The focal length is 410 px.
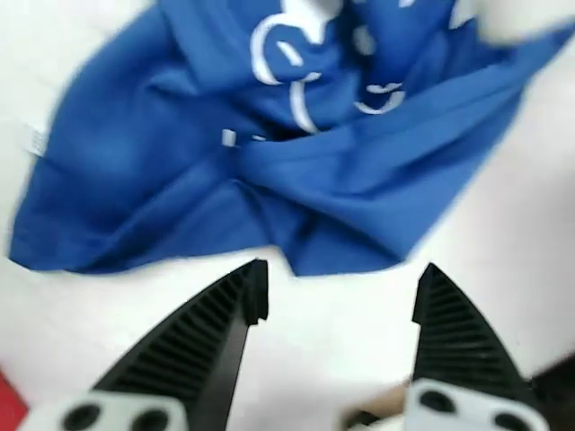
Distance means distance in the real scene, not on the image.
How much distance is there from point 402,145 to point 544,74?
0.208 ft

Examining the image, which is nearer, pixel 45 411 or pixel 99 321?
pixel 45 411

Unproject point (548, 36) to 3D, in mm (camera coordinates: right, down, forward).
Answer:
(104, -67, 157)

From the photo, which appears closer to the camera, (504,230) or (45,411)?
(45,411)

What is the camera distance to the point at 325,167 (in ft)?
0.576

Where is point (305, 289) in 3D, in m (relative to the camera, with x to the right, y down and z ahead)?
(0.014, 0.042, 0.216)

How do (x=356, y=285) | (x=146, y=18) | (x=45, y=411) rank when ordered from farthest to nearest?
(x=356, y=285) > (x=146, y=18) > (x=45, y=411)

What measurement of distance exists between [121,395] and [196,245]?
0.408 ft

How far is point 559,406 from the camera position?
0.239 metres

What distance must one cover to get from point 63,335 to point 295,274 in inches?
5.43

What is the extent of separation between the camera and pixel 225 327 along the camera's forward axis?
0.332ft

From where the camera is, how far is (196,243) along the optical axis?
200 mm

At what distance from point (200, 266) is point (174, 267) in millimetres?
13

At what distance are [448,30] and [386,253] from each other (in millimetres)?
99

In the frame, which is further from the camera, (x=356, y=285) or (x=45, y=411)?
(x=356, y=285)

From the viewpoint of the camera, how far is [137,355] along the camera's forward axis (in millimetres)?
89

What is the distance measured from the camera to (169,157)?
0.185m

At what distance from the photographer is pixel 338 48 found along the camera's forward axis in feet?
0.536

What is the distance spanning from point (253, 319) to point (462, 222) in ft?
0.405

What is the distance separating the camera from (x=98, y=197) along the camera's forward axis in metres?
0.188

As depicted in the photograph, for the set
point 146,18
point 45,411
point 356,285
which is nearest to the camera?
point 45,411

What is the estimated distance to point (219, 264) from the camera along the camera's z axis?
210 mm

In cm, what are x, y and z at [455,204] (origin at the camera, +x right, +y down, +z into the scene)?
(8.3, -0.3, 19.2)
